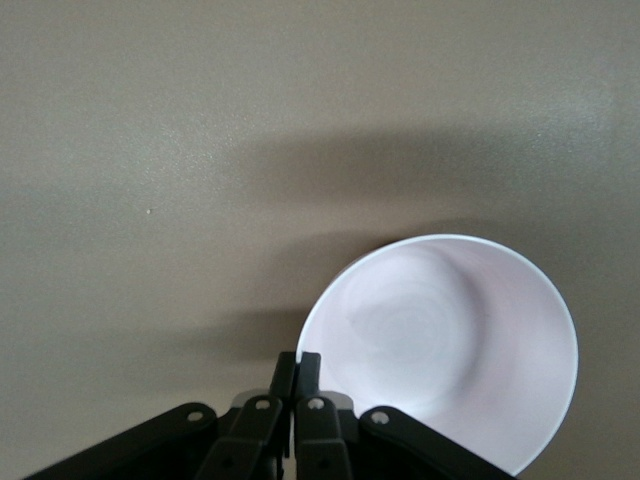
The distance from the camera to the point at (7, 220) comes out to 18.2 centimetres.
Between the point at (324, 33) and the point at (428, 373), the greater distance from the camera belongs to the point at (428, 373).
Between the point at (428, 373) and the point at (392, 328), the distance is 3.2 centimetres.
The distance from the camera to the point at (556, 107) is 17.8 centimetres.
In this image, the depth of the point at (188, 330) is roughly 19.4 centimetres.
